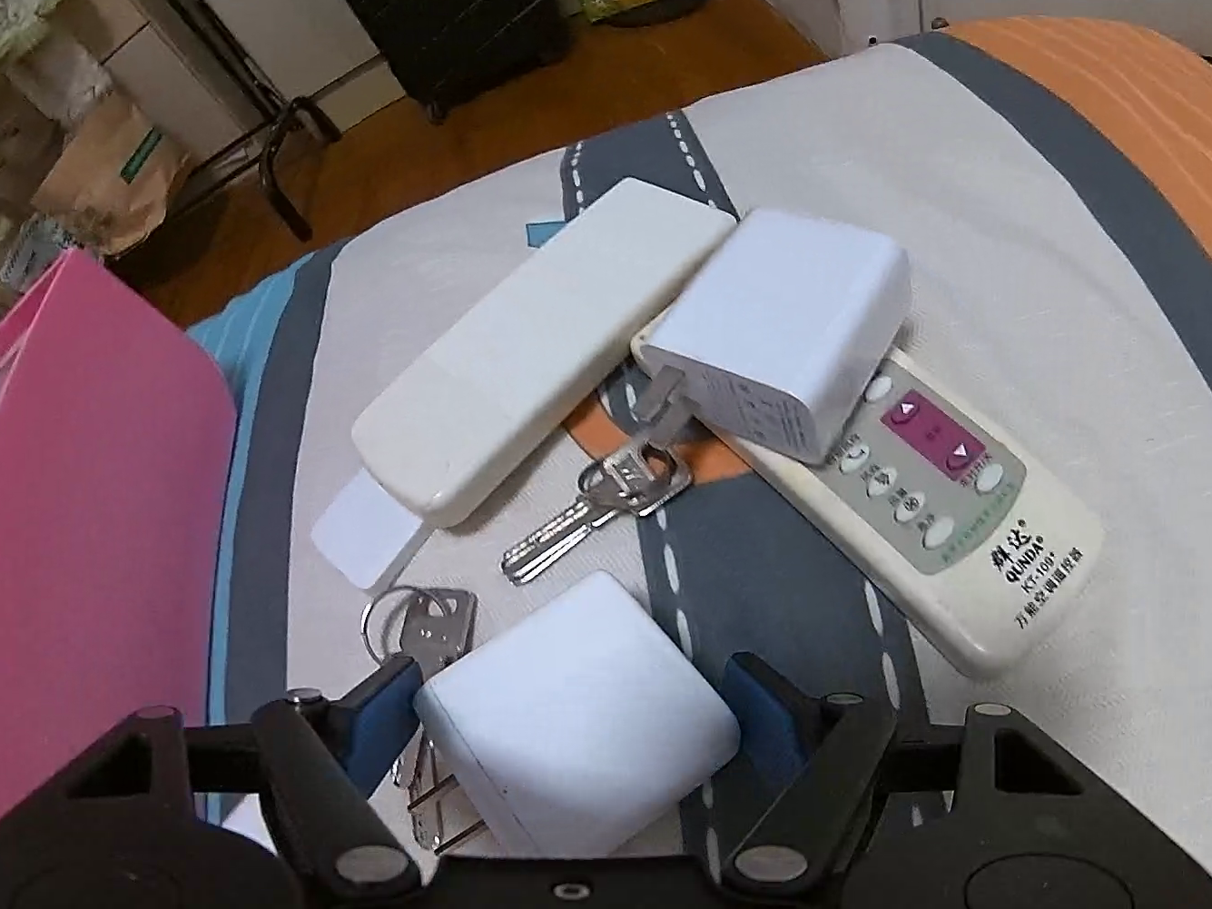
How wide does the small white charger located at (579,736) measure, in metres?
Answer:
0.051 meters.
